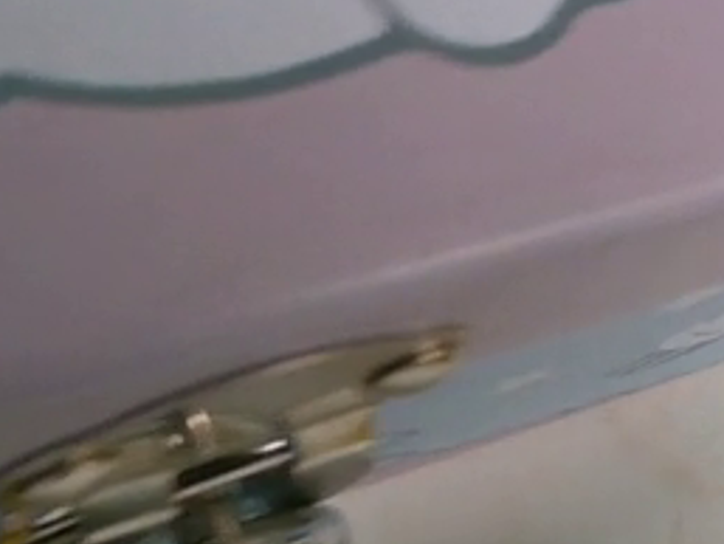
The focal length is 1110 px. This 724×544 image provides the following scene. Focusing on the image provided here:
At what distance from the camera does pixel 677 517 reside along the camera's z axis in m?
0.122

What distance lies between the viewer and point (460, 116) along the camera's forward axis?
0.051m

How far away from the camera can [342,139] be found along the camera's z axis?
0.049 m

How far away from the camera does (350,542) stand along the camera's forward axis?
0.369 feet

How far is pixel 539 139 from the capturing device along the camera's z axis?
51mm

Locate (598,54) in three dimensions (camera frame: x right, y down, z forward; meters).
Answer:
(0.011, -0.010, 0.053)

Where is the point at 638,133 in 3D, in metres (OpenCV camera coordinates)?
(0.013, -0.007, 0.052)

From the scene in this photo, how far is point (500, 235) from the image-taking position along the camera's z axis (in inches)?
1.96

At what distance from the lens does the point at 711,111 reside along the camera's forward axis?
0.053 m

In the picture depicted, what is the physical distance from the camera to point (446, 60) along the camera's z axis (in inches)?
2.01

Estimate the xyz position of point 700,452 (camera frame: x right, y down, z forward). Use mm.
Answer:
(39, 21, 125)

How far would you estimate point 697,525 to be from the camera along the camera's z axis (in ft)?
0.400
